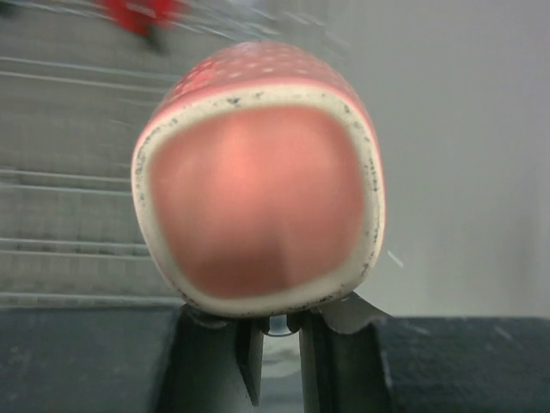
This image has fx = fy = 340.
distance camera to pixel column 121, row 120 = 36.8cm.
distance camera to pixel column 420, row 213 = 42.2cm.
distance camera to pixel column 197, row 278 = 7.7cm.
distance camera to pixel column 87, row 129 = 36.3cm.
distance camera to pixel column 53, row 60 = 35.6cm.
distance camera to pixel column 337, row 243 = 7.5cm.
